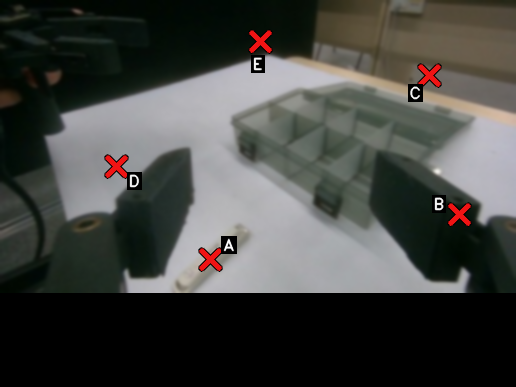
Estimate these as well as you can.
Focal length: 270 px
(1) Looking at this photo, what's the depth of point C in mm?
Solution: 2067 mm
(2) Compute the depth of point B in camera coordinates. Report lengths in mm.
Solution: 69 mm
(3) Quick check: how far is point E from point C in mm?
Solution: 1677 mm
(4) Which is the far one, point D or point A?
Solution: Point D
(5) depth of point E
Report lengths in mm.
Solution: 1067 mm
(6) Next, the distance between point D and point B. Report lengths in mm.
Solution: 344 mm
